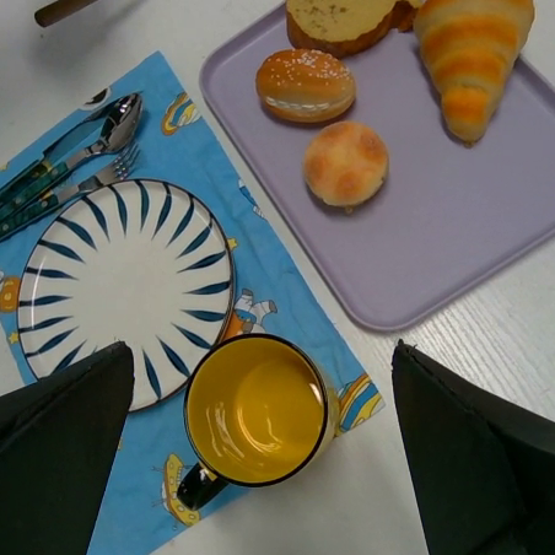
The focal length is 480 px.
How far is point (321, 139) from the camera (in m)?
0.368
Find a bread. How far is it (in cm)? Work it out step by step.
Location: (346, 159)
Opposite edges: (321, 200), (370, 128)
Span in pixels = √((370 - 321)² + (200 - 128)²) = 87 px
Real span ≈ 6.5 cm
Distance from the camera = focal length × real span / span in pixels = 480 × 6.5 / 87 = 35.9 cm
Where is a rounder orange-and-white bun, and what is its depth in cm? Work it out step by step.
Location: (302, 85)
Opposite edges: (256, 85), (355, 85)
Span in pixels = 355 - 256 = 99 px
Real span ≈ 8.1 cm
Distance from the camera = focal length × real span / span in pixels = 480 × 8.1 / 99 = 39.3 cm
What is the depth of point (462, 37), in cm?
34.5
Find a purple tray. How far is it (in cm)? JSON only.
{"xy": [458, 211], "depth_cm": 36.3}
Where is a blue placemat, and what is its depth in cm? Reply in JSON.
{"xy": [141, 516], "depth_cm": 36.6}
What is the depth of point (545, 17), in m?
0.383
